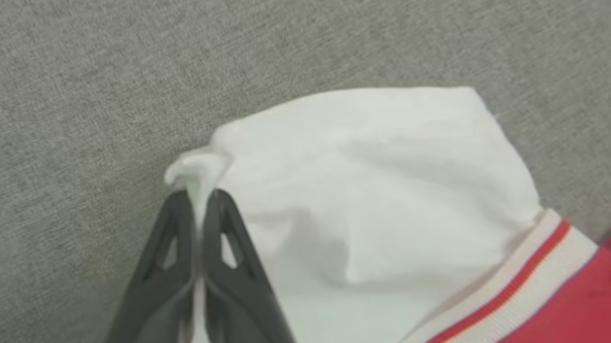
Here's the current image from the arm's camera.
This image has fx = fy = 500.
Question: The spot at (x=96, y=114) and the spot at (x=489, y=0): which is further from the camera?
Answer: The spot at (x=489, y=0)

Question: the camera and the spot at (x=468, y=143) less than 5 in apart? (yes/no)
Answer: No

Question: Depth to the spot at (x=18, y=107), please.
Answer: ~5.5 in

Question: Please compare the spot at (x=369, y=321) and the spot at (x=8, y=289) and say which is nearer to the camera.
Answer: The spot at (x=8, y=289)

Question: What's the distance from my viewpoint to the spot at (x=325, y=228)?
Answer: ~5.9 in

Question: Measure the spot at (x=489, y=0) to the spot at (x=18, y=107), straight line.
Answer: ~6.6 in

